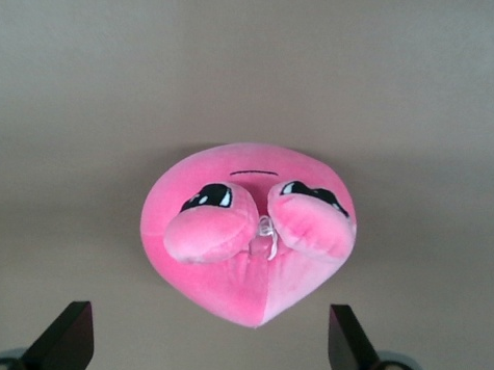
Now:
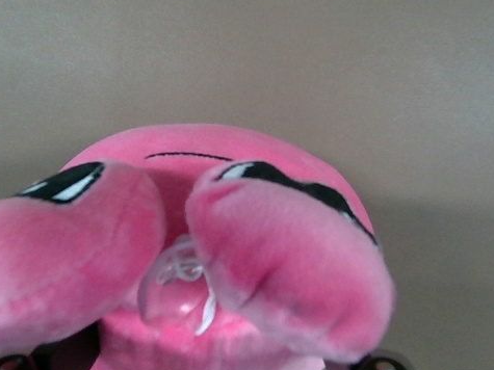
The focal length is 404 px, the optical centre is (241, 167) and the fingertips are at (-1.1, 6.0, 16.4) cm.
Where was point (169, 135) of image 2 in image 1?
[238, 159]
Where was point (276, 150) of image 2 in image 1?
[296, 162]
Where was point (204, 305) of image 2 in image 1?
[271, 246]
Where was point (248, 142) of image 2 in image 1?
[281, 160]
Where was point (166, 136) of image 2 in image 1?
[237, 160]
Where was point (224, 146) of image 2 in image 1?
[269, 164]
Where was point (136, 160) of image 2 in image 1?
[226, 176]
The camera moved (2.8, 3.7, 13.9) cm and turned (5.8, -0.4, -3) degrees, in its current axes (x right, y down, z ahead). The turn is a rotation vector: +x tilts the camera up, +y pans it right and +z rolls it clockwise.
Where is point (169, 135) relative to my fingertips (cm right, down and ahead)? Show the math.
Same point in image 1: (238, 159)
Lens distortion: small
Corrected for the turn = (238, 159) rotated by (-5.8, 0.4, 3) degrees = (240, 200)
Parallax in x = 240 − 169 = 71 px
Pixels from centre = 240 − 241 = -1 px
Depth = (focal length × move right − pixels from centre × move ahead) / parallax = (404 × 2.8 − (-1) × 13.9) / 71 = (1131.2 − (-13.9)) / 71 = 1145.1 / 71 = 16.1 cm
Right of the camera = (x − centre x) × depth / focal length = (169 − 241) × 16.1 / 404 = -2.9 cm
Down from the camera = (y − centre y) × depth / focal length = (135 − 167) × 16.1 / 404 = -1.3 cm
Offset = (right, down, depth) − fingertips = (-2.9, -1.3, 16.1) − (-1.1, 6.0, 16.4) = (-1.8, -7.3, -0.3) cm
If I closed now, would that point be between the fingertips? no
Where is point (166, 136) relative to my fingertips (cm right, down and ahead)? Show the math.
Same point in image 1: (237, 160)
Lens distortion: small
Corrected for the turn = (237, 160) rotated by (-5.8, 0.4, 3) degrees = (239, 201)
Parallax in x = 239 − 166 = 73 px
Pixels from centre = 239 − 241 = -2 px
Depth = (focal length × move right − pixels from centre × move ahead) / parallax = (404 × 2.8 − (-2) × 13.9) / 73 = (1131.2 − (-27.8)) / 73 = 1159 / 73 = 15.9 cm
Right of the camera = (x − centre x) × depth / focal length = (166 − 241) × 15.9 / 404 = -3.0 cm
Down from the camera = (y − centre y) × depth / focal length = (136 − 167) × 15.9 / 404 = -1.2 cm
Offset = (right, down, depth) − fingertips = (-3.0, -1.2, 15.9) − (-1.1, 6.0, 16.4) = (-1.9, -7.2, -0.5) cm
If I closed now, would that point be between the fingertips? no
